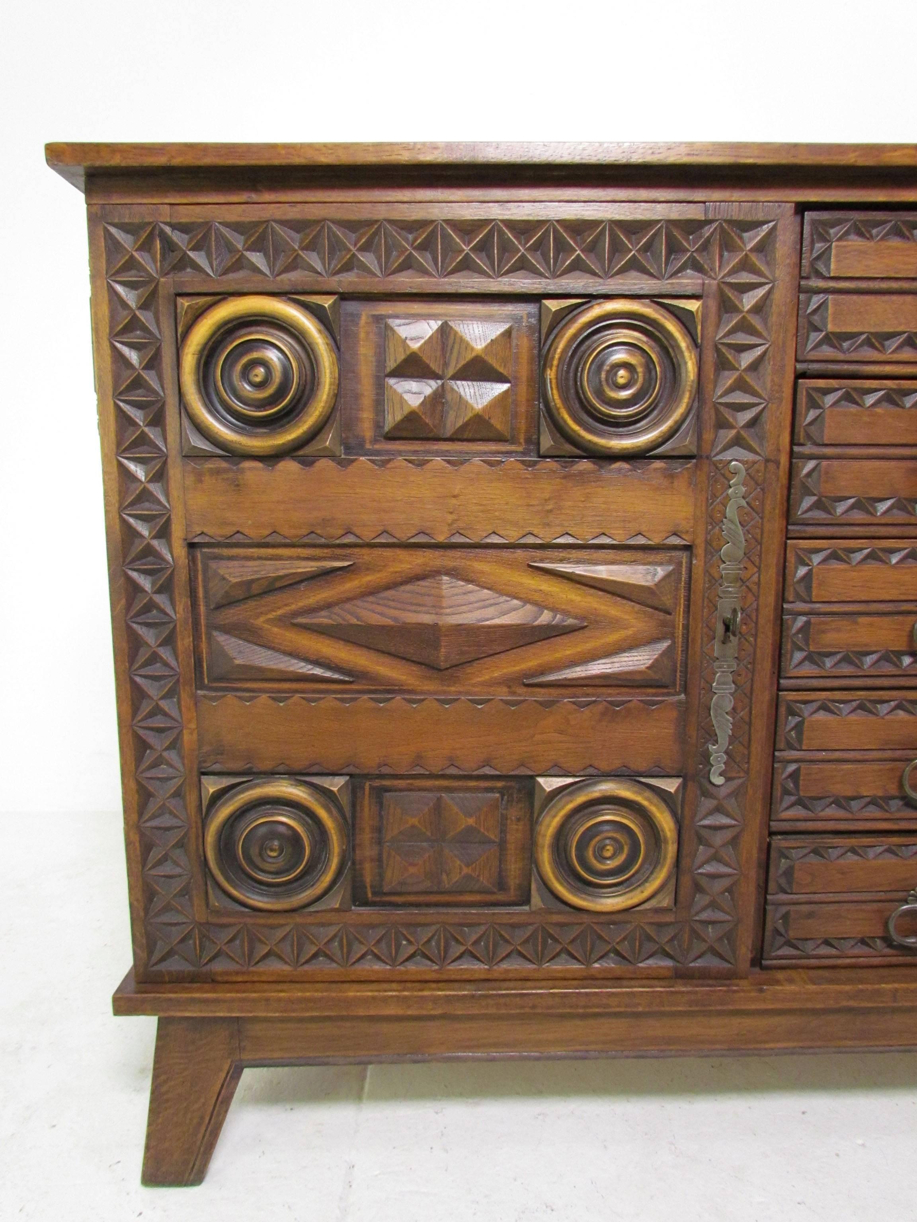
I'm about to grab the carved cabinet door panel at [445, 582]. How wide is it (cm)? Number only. 63.6
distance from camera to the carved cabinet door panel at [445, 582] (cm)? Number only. 84.7
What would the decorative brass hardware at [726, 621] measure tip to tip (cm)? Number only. 27.1
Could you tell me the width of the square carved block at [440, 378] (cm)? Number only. 15.8
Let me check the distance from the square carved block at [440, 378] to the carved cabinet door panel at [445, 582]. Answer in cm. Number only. 17.0
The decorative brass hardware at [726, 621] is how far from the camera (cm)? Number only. 84.6
